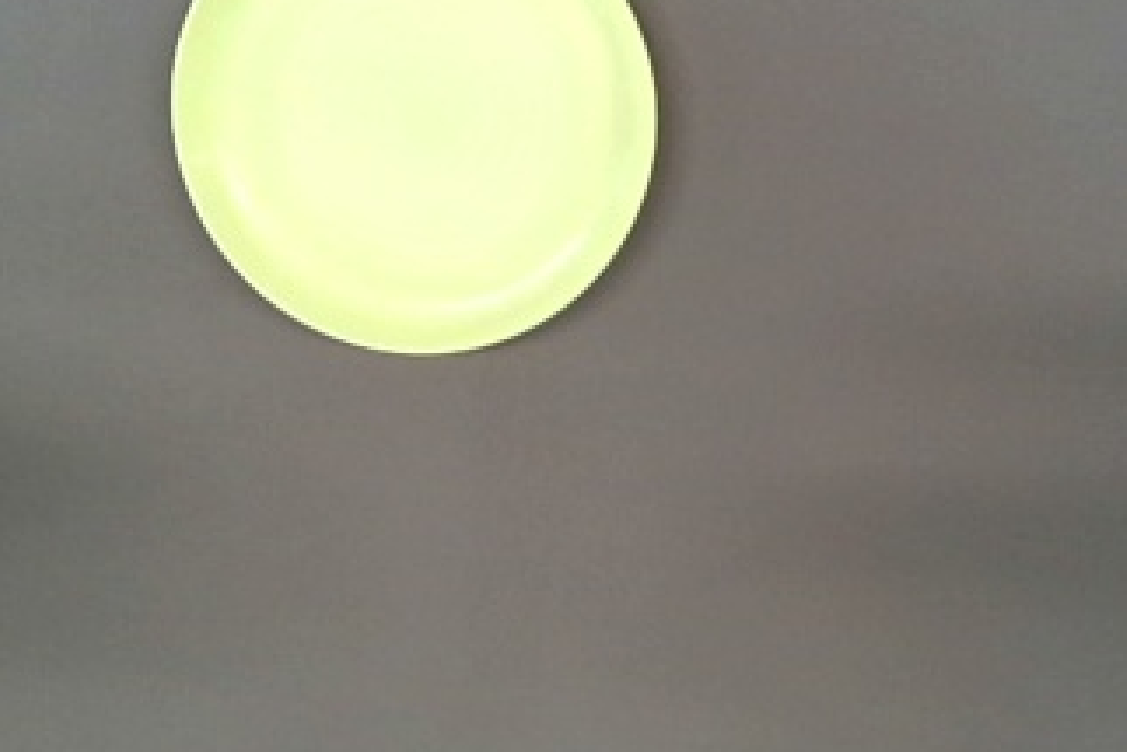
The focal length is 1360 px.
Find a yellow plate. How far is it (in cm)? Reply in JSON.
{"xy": [411, 64], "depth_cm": 52.6}
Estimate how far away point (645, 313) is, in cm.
55.3
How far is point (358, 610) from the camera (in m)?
0.58
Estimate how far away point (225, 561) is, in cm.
58.1
